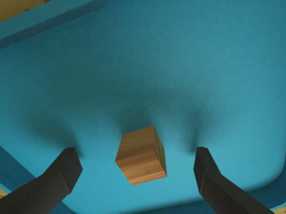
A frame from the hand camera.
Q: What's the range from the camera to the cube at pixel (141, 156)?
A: 9.0 cm.
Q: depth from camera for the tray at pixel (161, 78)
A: 9.3 cm.
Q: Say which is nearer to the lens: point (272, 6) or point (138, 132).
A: Point (272, 6).
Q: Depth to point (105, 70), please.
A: 9.3 cm.
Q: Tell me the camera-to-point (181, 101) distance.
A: 9.9 cm.
